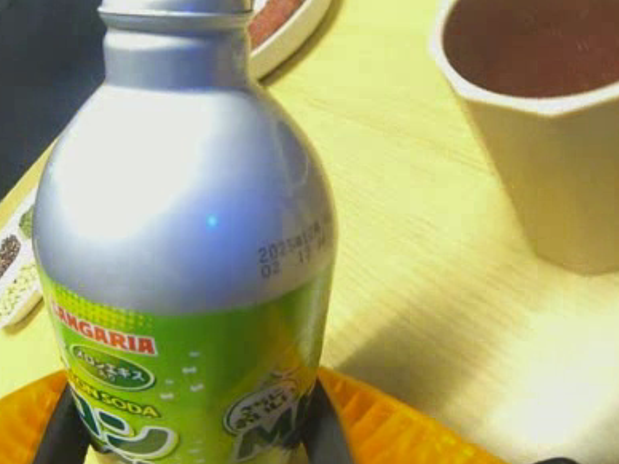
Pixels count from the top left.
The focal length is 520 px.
If I'm looking through this camera, how far away is the spot at x=31, y=420 (cm)? No need to be exact. 11
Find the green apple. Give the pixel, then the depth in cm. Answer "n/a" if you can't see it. n/a
Roughly how much farther back than the cream mug seen at x=589, y=104 is the spot at x=607, y=224 (cm)? No need to be exact. Answer "n/a" if you can't see it. 5
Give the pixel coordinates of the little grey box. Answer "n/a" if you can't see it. n/a
Range to the spot at x=388, y=456 (cm)? No need to be exact. 11
Give the pixel coordinates of the wooden table. Answer "n/a" if you can't see it. x=594, y=373
